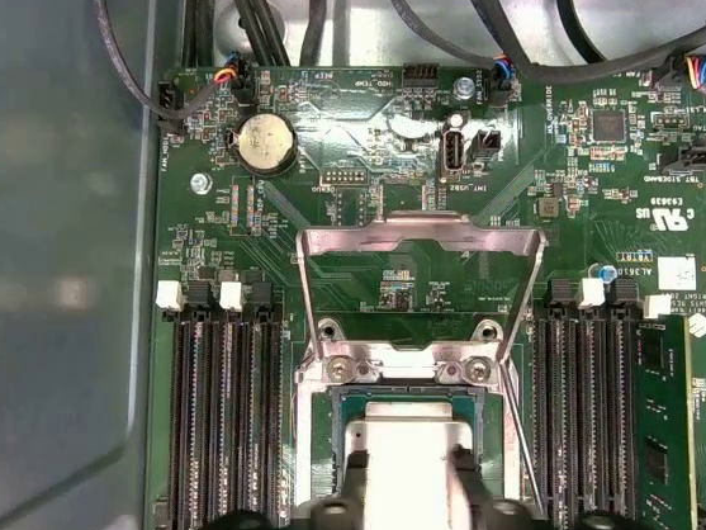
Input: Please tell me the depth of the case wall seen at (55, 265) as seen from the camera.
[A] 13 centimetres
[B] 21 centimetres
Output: [A]
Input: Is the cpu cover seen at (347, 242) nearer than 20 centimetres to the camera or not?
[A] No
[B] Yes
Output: [B]
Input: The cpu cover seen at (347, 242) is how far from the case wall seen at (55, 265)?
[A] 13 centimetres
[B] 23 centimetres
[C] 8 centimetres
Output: [C]
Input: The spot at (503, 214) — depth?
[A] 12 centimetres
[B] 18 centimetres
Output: [B]
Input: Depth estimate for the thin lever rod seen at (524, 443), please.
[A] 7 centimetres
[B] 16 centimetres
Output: [B]
